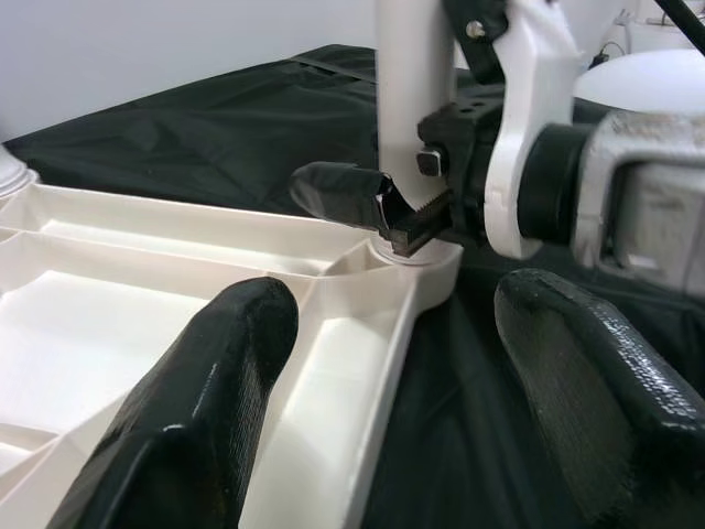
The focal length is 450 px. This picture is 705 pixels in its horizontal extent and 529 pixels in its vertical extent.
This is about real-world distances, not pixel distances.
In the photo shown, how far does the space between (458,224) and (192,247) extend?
0.593ft

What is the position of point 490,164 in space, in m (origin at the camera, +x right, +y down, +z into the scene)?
(0.049, -0.036, 0.167)

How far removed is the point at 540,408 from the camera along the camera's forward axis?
0.271 ft

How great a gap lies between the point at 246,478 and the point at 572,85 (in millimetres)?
171

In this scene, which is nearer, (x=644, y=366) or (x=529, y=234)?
(x=644, y=366)

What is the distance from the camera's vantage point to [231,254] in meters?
0.29

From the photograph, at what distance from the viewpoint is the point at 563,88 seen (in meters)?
0.17

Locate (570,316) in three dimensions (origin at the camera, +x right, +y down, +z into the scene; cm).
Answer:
(3.4, 0.8, 7.3)

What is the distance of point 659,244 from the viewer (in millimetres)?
143

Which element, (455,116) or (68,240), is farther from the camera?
(68,240)

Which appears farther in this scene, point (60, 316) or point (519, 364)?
point (60, 316)

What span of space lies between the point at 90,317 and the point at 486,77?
0.812 feet

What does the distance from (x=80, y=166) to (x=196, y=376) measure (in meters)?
0.41

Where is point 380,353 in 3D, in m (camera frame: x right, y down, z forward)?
(0.011, 0.044, 0.224)

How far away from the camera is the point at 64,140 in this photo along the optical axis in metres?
0.43

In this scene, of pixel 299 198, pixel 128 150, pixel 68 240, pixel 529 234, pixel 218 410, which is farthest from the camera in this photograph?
pixel 128 150

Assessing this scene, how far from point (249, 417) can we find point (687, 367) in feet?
0.80

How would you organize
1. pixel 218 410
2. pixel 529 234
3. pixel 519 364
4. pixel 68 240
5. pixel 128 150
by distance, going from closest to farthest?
pixel 218 410 < pixel 519 364 < pixel 529 234 < pixel 68 240 < pixel 128 150

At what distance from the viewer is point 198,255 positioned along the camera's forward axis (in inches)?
11.33

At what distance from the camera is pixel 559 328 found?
0.246ft

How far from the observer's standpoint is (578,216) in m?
0.16

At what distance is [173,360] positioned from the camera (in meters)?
0.07

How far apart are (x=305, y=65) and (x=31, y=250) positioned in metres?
0.44
